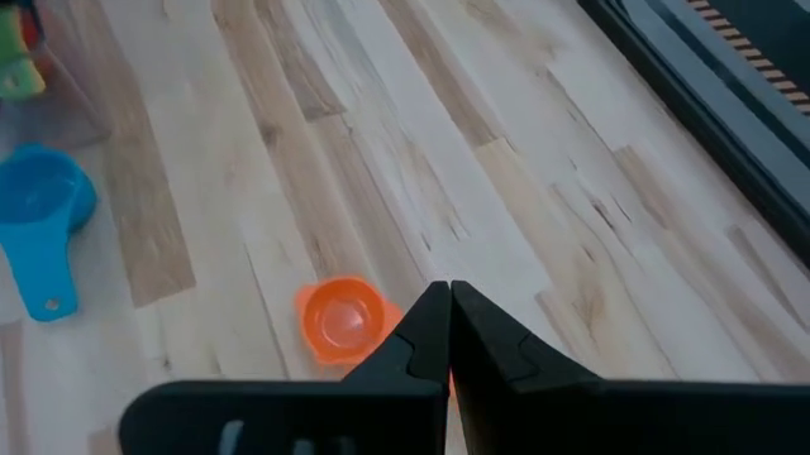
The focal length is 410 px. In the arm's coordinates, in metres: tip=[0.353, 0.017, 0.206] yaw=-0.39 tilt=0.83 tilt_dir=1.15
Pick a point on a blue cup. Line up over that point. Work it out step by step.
Blue cup: pixel (46, 187)
Spot straight below the gripper: (415, 385)
Error right in the picture: about -0.302 m
Error up in the picture: about 0.144 m
Picture right, in the arm's axes = (cos(yaw), sin(yaw)) = (cos(-0.39), sin(-0.39)) = (0.925, -0.380)
Picture up, in the arm's axes = (-sin(yaw), cos(yaw)) = (0.380, 0.925)
Move = error right * picture right + error up * picture up = -0.302 * (0.925, -0.380) + 0.144 * (0.380, 0.925) = (-0.225, 0.248) m
Goal = tip + move = (0.353, 0.017) + (-0.225, 0.248) = (0.128, 0.265) m
Distance to move = sqrt((-0.225)^2 + 0.248^2) = 0.335 m
Lined up before the move (within 0.02 m)? 0.335 >= 0.02, so no
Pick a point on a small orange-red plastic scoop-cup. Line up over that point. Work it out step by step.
Small orange-red plastic scoop-cup: pixel (349, 317)
Spot straight below the gripper: (415, 385)
Error right in the picture: about -0.050 m
Error up in the picture: about 0.046 m
Picture right, in the arm's axes = (cos(yaw), sin(yaw)) = (cos(-0.39), sin(-0.39)) = (0.925, -0.380)
Picture up, in the arm's axes = (-sin(yaw), cos(yaw)) = (0.380, 0.925)
Move = error right * picture right + error up * picture up = -0.050 * (0.925, -0.380) + 0.046 * (0.380, 0.925) = (-0.029, 0.062) m
Goal = tip + move = (0.353, 0.017) + (-0.029, 0.062) = (0.324, 0.079) m
Distance to move = sqrt((-0.029)^2 + 0.062^2) = 0.068 m
Lined up before the move (within 0.02 m)? 0.068 >= 0.02, so no
